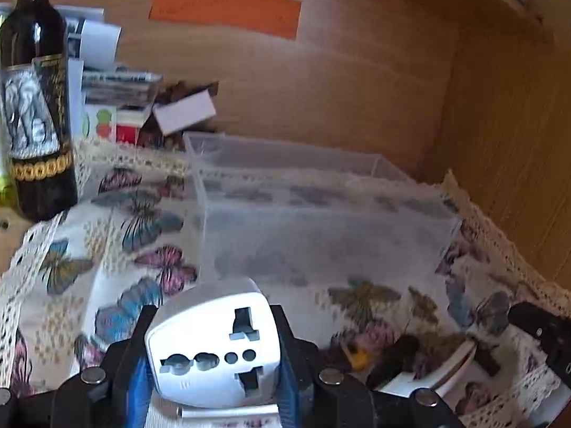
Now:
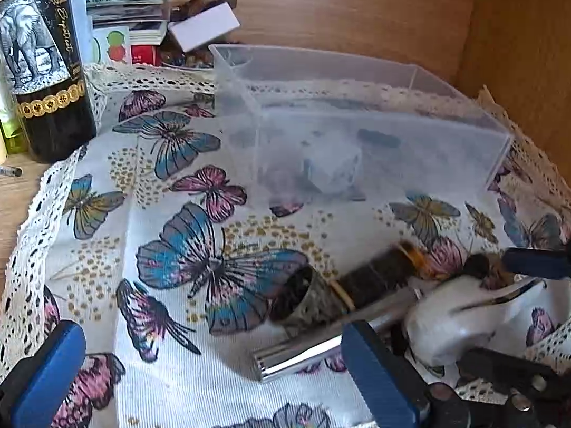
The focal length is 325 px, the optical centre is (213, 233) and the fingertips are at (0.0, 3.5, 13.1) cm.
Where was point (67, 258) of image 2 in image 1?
[38, 308]
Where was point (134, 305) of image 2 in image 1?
[88, 355]
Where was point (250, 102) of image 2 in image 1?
[201, 200]
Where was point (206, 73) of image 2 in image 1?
[180, 157]
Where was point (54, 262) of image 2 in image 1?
[27, 310]
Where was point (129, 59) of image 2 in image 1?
[114, 137]
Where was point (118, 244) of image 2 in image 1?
[82, 303]
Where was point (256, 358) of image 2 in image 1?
[183, 409]
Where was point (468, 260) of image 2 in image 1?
[400, 339]
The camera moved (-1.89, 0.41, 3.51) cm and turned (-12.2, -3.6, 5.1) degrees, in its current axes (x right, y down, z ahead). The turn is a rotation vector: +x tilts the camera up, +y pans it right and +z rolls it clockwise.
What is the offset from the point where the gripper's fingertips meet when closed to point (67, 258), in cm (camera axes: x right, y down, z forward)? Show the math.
Same point in image 1: (38, 308)
Lens distortion: too large to triangulate
Estimated depth ≈ 17.1 cm
Right of the camera ≈ -8.3 cm
Down from the camera ≈ 1.4 cm
Offset = (right, down, depth) − fingertips = (-8.3, 1.4, 17.1) − (0.0, 3.5, 13.1) = (-8.3, -2.1, 4.0) cm
Between the fingers? no
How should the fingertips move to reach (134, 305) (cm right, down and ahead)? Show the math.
Same point in image 1: (88, 355)
Lens distortion: too large to triangulate
Estimated depth ≈ 15.0 cm
Right of the camera ≈ -3.8 cm
Down from the camera ≈ 3.5 cm
Offset = (right, down, depth) − fingertips = (-3.8, 3.5, 15.0) − (0.0, 3.5, 13.1) = (-3.8, 0.0, 1.9) cm
Between the fingers? no
